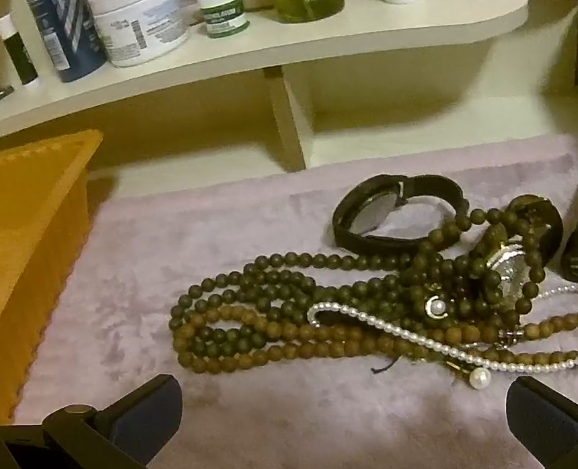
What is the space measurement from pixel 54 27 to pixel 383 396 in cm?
33.8

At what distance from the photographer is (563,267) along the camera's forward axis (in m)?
0.232

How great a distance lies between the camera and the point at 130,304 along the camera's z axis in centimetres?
29.9

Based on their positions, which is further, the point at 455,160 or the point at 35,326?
the point at 455,160

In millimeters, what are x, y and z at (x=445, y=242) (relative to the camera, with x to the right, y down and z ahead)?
(86, 4, 269)

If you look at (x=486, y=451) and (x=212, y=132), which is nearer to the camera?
(x=486, y=451)

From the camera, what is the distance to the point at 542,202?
260mm

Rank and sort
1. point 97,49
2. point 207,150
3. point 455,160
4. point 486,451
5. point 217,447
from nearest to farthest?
1. point 486,451
2. point 217,447
3. point 455,160
4. point 97,49
5. point 207,150

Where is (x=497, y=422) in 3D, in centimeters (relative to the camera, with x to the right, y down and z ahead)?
(8.7, 8.0, 19.1)

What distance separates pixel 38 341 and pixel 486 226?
287 mm

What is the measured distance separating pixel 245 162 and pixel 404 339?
8.70 inches

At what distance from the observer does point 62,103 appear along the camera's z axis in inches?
13.40

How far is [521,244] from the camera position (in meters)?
0.223

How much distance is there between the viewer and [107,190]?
41.6 cm

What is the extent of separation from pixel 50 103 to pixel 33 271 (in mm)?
132

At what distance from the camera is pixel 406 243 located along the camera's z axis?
0.260m

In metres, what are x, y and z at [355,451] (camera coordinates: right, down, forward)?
(0.027, 0.092, 0.201)

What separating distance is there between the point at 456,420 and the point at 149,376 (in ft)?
0.519

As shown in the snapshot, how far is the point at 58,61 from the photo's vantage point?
35.0cm

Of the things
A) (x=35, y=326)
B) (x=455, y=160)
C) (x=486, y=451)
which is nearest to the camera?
(x=486, y=451)

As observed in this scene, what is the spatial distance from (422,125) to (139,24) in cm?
22.6

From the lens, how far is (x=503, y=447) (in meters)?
0.182

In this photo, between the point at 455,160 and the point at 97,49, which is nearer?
the point at 455,160
